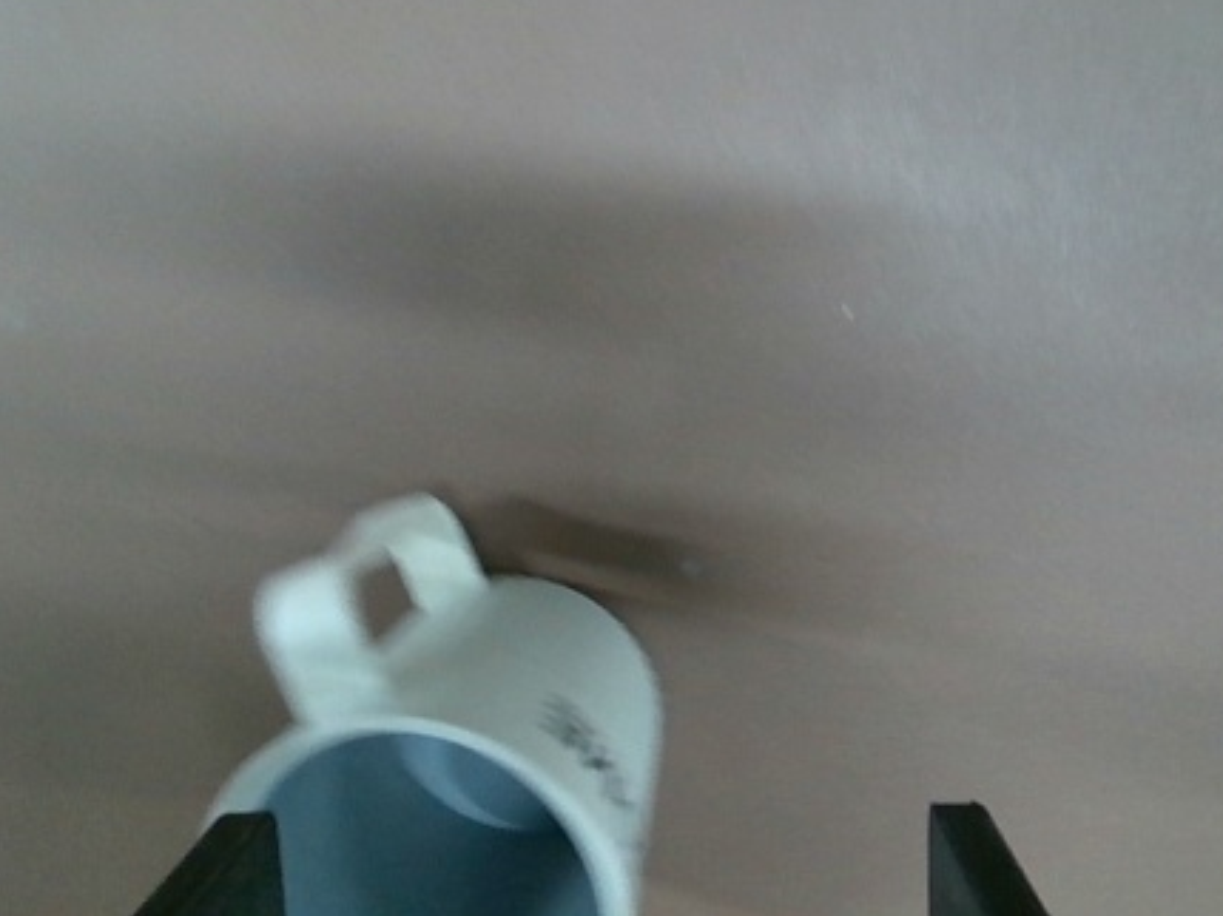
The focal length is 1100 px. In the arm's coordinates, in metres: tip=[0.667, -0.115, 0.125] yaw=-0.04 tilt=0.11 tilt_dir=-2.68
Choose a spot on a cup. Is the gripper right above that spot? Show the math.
Cup: at (456, 786)
Where the gripper would land: (681, 564)
Gap right in the picture ≈ -0.062 m
Gap up in the picture ≈ -0.062 m
Picture right, in the arm's axes = (cos(yaw), sin(yaw)) = (cos(-0.04), sin(-0.04)) = (0.999, -0.040)
Picture up, in the arm's axes = (-sin(yaw), cos(yaw)) = (0.040, 0.999)
Move = gap right * picture right + gap up * picture up = -0.062 * (0.999, -0.040) + (-0.062) * (0.040, 0.999) = (-0.064, -0.059) m
New position = tip + move = (0.667, -0.115) + (-0.064, -0.059) = (0.603, -0.174) m
Distance to move = sqrt((-0.064)^2 + (-0.059)^2) = 0.087 m
Lined up (within 0.02 m)? 0.087 >= 0.02, so no
